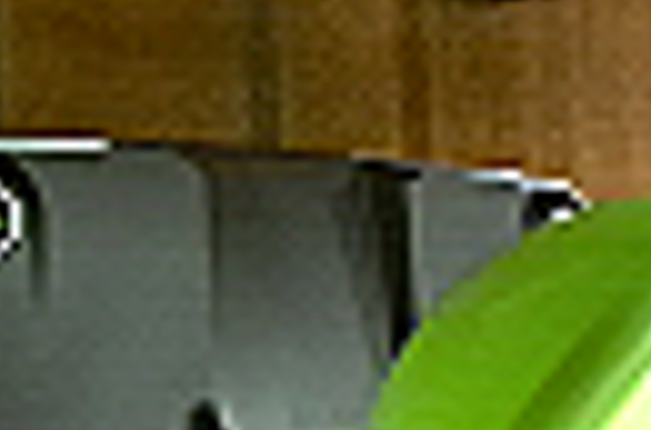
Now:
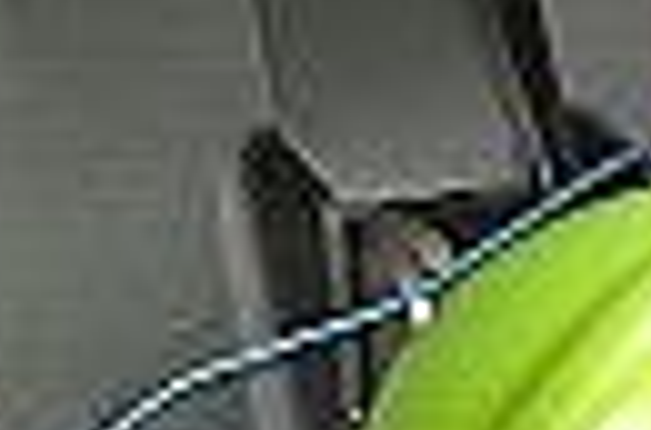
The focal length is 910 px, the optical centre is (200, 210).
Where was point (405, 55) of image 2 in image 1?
[319, 327]
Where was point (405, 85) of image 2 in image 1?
[315, 352]
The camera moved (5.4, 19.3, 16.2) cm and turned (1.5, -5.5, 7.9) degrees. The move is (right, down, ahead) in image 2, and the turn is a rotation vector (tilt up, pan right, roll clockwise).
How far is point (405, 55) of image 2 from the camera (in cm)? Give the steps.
In image 1: (319, 327)
Lens distortion: small
Without the rotation = (319, 327) rotated by (-1.5, 5.5, -7.9) degrees = (427, 330)
Shift in y = 330 - 55 = 275 px
Pixels from centre = 330 - 210 = 120 px
Depth = (focal length * move down - pixels from centre * move ahead) / shift = (910 * 19.3 - 120 * 16.2) / 275 = (17563 - 1944) / 275 = 15619 / 275 = 56.8 cm
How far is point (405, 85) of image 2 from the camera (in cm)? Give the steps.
In image 1: (315, 352)
Lens distortion: small
Without the rotation = (315, 352) rotated by (-1.5, 5.5, -7.9) degrees = (426, 356)
Shift in y = 356 - 85 = 271 px
Pixels from centre = 356 - 210 = 146 px
Depth = (focal length * move down - pixels from centre * move ahead) / shift = (910 * 19.3 - 146 * 16.2) / 271 = (17563 - 2365.2) / 271 = 15197.8 / 271 = 56.1 cm
